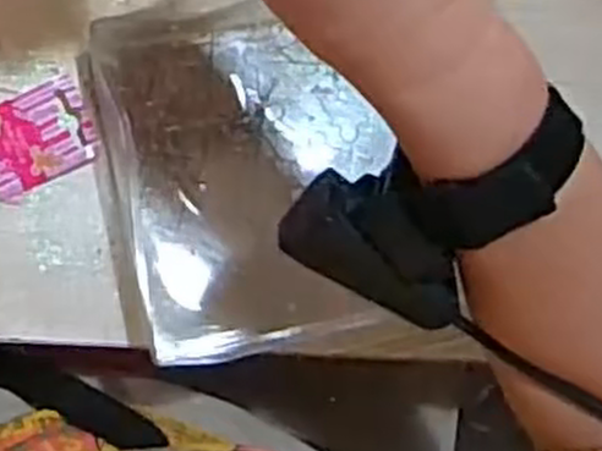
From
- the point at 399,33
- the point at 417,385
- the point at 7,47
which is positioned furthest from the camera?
the point at 417,385

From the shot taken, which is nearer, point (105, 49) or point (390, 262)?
point (390, 262)

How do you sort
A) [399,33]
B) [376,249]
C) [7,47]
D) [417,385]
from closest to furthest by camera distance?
[399,33], [376,249], [7,47], [417,385]

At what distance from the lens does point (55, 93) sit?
18.80 inches

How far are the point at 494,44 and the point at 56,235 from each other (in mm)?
248

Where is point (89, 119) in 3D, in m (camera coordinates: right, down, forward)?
(-0.108, -0.054, 0.481)

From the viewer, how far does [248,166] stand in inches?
19.82

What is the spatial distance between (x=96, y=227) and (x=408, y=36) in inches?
9.08

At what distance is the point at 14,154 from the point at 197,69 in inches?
4.16

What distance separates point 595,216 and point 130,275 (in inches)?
8.85

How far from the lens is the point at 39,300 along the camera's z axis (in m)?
0.476

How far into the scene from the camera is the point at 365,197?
0.358 m

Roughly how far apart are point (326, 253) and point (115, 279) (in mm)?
157

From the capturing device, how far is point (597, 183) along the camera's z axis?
1.216 ft

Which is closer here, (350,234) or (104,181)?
(350,234)

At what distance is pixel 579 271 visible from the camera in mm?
373

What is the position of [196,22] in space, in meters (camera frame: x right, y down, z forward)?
(-0.055, -0.106, 0.503)

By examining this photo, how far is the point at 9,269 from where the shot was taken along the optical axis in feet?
1.547

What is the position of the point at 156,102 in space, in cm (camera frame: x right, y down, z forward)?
(-7.5, -6.4, 49.3)

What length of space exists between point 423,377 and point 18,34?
1.170ft

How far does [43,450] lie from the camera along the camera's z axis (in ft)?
1.708

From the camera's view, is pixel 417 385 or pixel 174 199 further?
pixel 417 385

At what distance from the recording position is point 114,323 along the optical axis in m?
0.483
